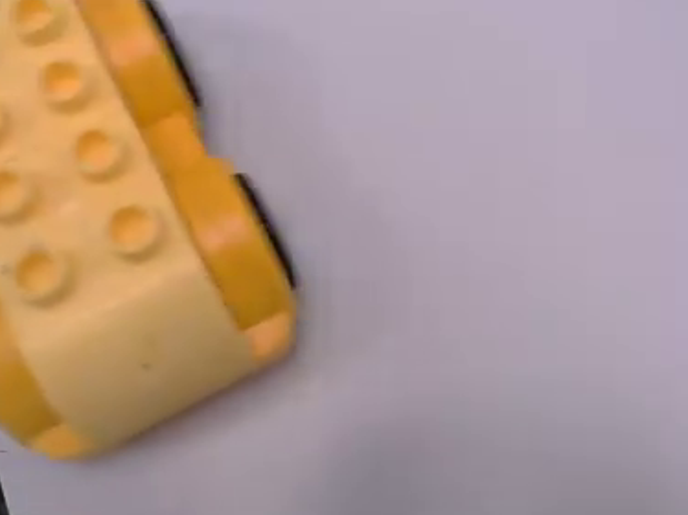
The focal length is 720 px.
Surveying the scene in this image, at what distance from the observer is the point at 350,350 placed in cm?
15.3

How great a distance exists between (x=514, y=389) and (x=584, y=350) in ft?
0.057

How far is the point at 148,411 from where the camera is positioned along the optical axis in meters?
0.126

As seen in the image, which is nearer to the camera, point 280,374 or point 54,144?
point 54,144

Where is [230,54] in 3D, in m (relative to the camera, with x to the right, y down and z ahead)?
(-0.028, -0.050, 0.177)

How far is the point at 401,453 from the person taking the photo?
0.481 feet

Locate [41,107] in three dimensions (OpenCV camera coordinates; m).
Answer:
(-0.054, -0.027, 0.128)

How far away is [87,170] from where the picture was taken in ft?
0.396

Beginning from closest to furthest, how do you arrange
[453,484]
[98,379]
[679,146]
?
[98,379]
[453,484]
[679,146]

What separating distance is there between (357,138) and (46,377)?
87 mm

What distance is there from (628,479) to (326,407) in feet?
0.204

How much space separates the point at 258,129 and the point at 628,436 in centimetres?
10.5

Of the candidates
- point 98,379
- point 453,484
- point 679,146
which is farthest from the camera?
point 679,146

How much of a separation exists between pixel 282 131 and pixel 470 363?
68 millimetres

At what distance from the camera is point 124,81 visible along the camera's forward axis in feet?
0.455

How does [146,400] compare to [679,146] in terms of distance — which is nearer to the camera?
[146,400]

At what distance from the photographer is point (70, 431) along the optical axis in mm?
126

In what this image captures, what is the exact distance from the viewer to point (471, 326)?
0.508 feet

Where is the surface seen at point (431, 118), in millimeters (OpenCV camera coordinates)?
(21, -33, 171)

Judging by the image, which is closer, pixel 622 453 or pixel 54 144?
pixel 54 144

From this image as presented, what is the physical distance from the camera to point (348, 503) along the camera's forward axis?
0.144 m

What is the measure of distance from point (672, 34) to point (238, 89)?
110 mm

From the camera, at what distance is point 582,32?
17.9 centimetres
